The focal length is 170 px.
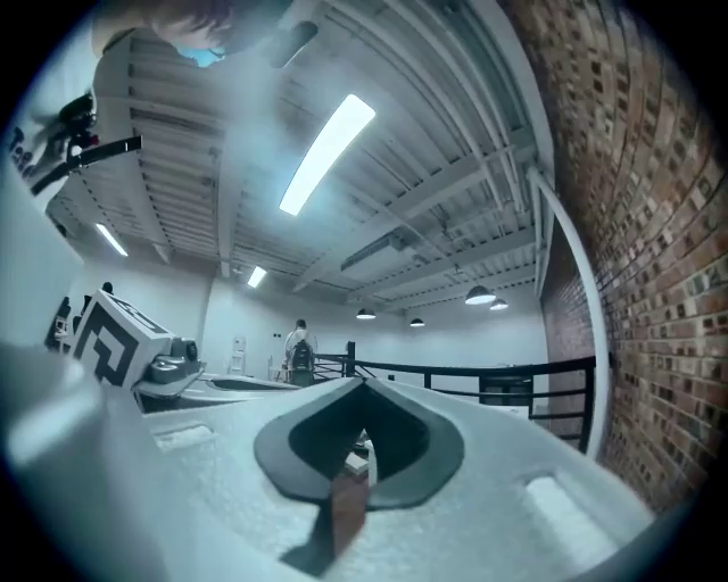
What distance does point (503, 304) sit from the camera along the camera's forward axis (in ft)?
13.226

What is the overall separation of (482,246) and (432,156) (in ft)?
6.718

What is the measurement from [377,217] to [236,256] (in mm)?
3211

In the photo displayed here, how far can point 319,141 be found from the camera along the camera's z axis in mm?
854

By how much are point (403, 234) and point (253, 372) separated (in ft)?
14.692

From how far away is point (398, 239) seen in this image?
2638 mm

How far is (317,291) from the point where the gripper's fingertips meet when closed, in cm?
518.1

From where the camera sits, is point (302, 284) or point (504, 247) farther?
point (302, 284)

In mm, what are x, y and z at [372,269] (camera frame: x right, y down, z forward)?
(117, -419, 3285)

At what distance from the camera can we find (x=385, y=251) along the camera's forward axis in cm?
264.7

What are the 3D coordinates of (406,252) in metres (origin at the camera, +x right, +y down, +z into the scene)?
(0.633, -0.612, 2.637)

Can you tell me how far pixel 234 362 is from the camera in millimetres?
3199

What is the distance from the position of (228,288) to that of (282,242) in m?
2.029

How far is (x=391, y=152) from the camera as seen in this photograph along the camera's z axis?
4.724 feet

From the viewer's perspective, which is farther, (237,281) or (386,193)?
(237,281)

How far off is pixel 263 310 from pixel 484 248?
507.7 cm

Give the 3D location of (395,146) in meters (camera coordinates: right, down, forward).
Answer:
(0.278, -1.409, 1.360)

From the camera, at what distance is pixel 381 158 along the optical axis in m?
1.505

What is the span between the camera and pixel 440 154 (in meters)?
1.366

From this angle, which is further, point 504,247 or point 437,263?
point 437,263

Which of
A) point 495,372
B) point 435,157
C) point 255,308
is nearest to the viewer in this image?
point 495,372

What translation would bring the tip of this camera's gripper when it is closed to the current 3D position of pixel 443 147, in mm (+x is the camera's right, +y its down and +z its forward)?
(760, -1477, 1210)

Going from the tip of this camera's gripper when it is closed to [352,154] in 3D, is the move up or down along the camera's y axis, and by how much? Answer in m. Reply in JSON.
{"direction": "up", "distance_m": 1.437}

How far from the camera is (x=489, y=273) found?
4047 mm

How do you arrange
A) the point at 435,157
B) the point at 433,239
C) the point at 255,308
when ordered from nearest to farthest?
the point at 435,157, the point at 433,239, the point at 255,308

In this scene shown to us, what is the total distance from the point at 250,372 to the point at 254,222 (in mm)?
3405

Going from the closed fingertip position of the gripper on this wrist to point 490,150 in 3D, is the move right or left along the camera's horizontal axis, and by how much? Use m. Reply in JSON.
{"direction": "right", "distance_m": 1.186}
